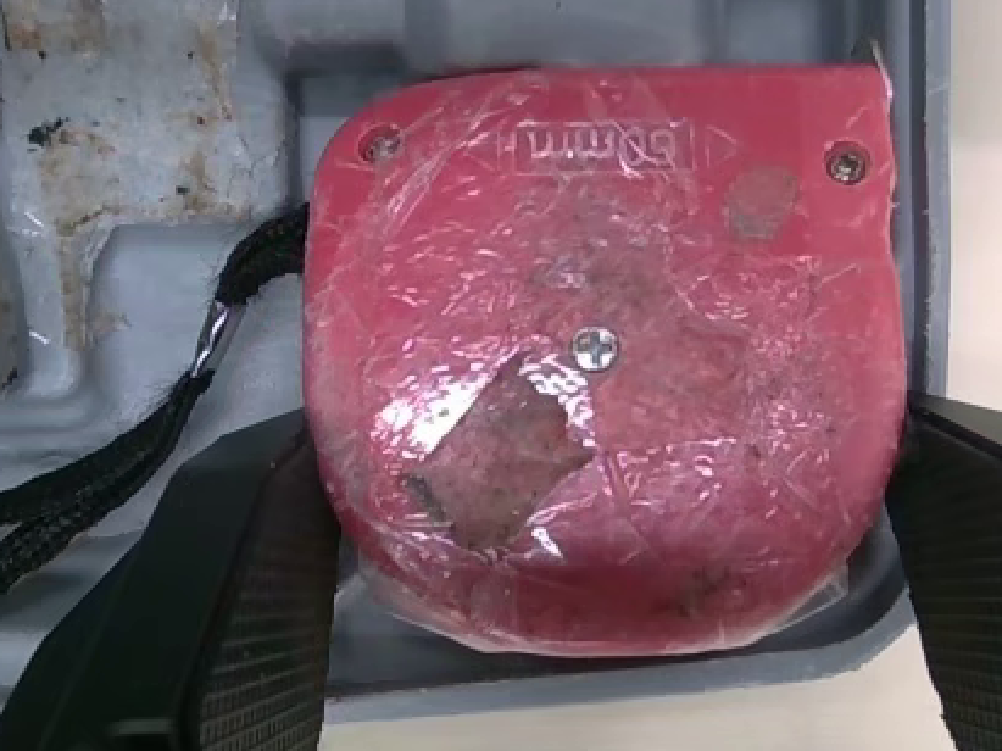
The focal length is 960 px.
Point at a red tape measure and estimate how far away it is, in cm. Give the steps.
Position in the image: (598, 381)
Opposite edges: (304, 377), (903, 347)
Apparent size = √((903 - 304)² + (377 - 347)²) = 600 px
True size ≈ 5.7 cm
Distance from the camera = focal length × true size / apparent size = 960 × 5.7 / 600 = 9.1 cm
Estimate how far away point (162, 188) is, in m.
0.11
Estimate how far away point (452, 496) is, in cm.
8.7
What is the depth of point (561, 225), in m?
0.09
